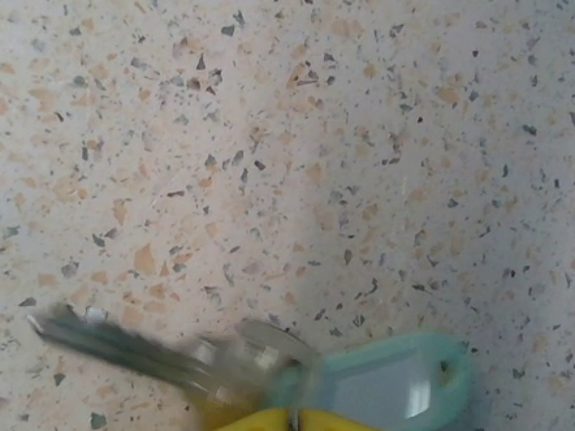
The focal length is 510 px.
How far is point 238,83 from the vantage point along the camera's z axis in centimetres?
10.2

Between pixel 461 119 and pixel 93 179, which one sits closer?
pixel 93 179

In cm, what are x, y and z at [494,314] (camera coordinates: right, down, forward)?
(4.9, 2.3, 11.9)

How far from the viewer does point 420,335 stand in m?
0.112

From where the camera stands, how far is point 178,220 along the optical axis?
0.097m

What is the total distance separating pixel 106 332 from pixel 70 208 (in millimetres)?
23

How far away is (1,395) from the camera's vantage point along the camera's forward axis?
0.280ft

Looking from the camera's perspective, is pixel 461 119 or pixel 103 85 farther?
pixel 461 119

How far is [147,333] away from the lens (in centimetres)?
9.4

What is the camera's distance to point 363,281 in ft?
0.355

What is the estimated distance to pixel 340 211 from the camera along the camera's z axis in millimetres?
108

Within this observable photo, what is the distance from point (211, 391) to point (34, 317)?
0.035m

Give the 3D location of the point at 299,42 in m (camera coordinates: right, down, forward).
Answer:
(0.003, -0.035, 0.107)

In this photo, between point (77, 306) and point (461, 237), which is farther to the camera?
point (461, 237)

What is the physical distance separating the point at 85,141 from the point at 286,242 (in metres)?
0.042

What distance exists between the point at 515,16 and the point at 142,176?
0.096 metres

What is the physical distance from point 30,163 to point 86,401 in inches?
1.71

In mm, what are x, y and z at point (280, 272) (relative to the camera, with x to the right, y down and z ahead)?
(-1, 12, 103)

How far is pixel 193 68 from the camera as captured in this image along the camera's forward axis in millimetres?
99

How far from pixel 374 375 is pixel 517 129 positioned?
0.068 m

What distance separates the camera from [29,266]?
0.289 feet
